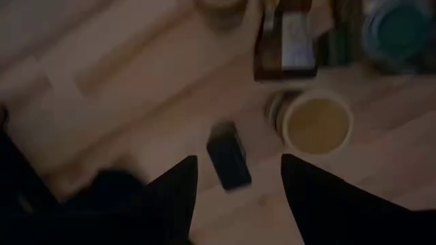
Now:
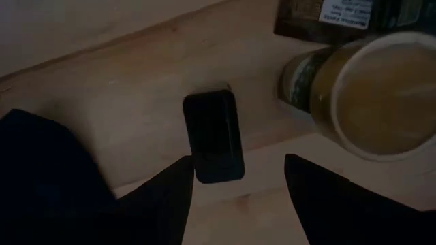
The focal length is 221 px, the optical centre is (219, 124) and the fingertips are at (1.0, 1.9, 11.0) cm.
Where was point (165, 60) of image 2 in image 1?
[188, 115]
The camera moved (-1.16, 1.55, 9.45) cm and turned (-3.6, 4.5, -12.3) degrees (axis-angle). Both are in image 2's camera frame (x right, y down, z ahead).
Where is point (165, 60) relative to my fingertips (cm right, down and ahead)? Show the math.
Same point in image 1: (188, 115)
Lens distortion: small
With the camera's turn undone = (188, 115) rotated by (3.6, -4.5, 12.3) degrees = (174, 92)
Disparity in y = 92 - 60 = 32 px
Pixels from centre = 92 - 124 = -32 px
Depth = (focal length · move down - pixels from centre · move ahead) / disparity = (221 · 1.55 - (-32) · 9.45) / 32 = (342.55 - (-302.4)) / 32 = 644.95 / 32 = 20.2 cm
Right of the camera = (x - centre x) · depth / focal length = (165 - 219) · 20.2 / 221 = -4.9 cm
Down from the camera = (y - centre y) · depth / focal length = (60 - 124) · 20.2 / 221 = -5.8 cm
Offset = (right, down, depth) - fingertips = (-4.9, -5.8, 20.2) - (1.0, 1.9, 11.0) = (-5.9, -7.7, 9.2) cm
Would closing now pinch that exact spot? no
